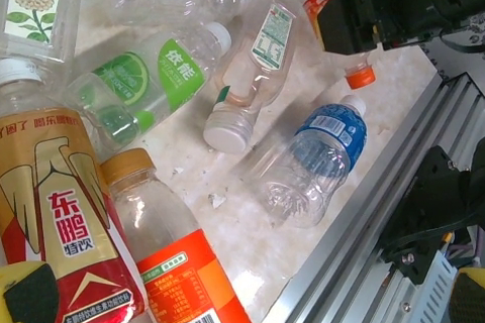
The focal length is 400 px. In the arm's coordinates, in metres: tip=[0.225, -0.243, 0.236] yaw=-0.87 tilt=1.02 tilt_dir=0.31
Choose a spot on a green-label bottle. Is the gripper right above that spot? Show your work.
Green-label bottle: pixel (140, 81)
Going straight down, the gripper lands at: (98, 310)
Error right in the picture ≈ 0.005 m
Error up in the picture ≈ 0.153 m
Picture right, in the arm's axes = (cos(yaw), sin(yaw)) = (cos(-0.87), sin(-0.87)) = (0.645, -0.764)
Picture up, in the arm's axes = (-sin(yaw), cos(yaw)) = (0.764, 0.645)
Move = error right * picture right + error up * picture up = 0.005 * (0.645, -0.764) + 0.153 * (0.764, 0.645) = (0.120, 0.095) m
New position = tip + move = (0.225, -0.243) + (0.120, 0.095) = (0.345, -0.148) m
Distance to move = sqrt(0.120^2 + 0.095^2) = 0.153 m
Lined up (within 0.02 m)? 0.153 >= 0.02, so no
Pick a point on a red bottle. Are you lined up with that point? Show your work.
Red bottle: pixel (55, 237)
Going straight down, the gripper lands at: (98, 310)
Error right in the picture ≈ -0.029 m
Error up in the picture ≈ 0.035 m
Picture right, in the arm's axes = (cos(yaw), sin(yaw)) = (cos(-0.87), sin(-0.87)) = (0.645, -0.764)
Picture up, in the arm's axes = (-sin(yaw), cos(yaw)) = (0.764, 0.645)
Move = error right * picture right + error up * picture up = -0.029 * (0.645, -0.764) + 0.035 * (0.764, 0.645) = (0.008, 0.045) m
New position = tip + move = (0.225, -0.243) + (0.008, 0.045) = (0.233, -0.198) m
Distance to move = sqrt(0.008^2 + 0.045^2) = 0.046 m
Lined up (within 0.02 m)? 0.046 >= 0.02, so no
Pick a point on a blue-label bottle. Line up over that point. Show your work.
Blue-label bottle: pixel (312, 162)
Going straight down, the gripper lands at: (98, 310)
Error right in the picture ≈ 0.186 m
Error up in the picture ≈ 0.141 m
Picture right, in the arm's axes = (cos(yaw), sin(yaw)) = (cos(-0.87), sin(-0.87)) = (0.645, -0.764)
Picture up, in the arm's axes = (-sin(yaw), cos(yaw)) = (0.764, 0.645)
Move = error right * picture right + error up * picture up = 0.186 * (0.645, -0.764) + 0.141 * (0.764, 0.645) = (0.228, -0.051) m
New position = tip + move = (0.225, -0.243) + (0.228, -0.051) = (0.453, -0.294) m
Distance to move = sqrt(0.228^2 + (-0.051)^2) = 0.234 m
Lined up already (within 0.02 m)? 0.234 >= 0.02, so no
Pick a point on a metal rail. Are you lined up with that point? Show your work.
Metal rail: pixel (358, 298)
Going straight down, the gripper lands at: (98, 310)
Error right in the picture ≈ 0.265 m
Error up in the picture ≈ 0.022 m
Picture right, in the arm's axes = (cos(yaw), sin(yaw)) = (cos(-0.87), sin(-0.87)) = (0.645, -0.764)
Picture up, in the arm's axes = (-sin(yaw), cos(yaw)) = (0.764, 0.645)
Move = error right * picture right + error up * picture up = 0.265 * (0.645, -0.764) + 0.022 * (0.764, 0.645) = (0.188, -0.188) m
New position = tip + move = (0.225, -0.243) + (0.188, -0.188) = (0.413, -0.431) m
Distance to move = sqrt(0.188^2 + (-0.188)^2) = 0.266 m
Lined up (within 0.02 m)? 0.266 >= 0.02, so no
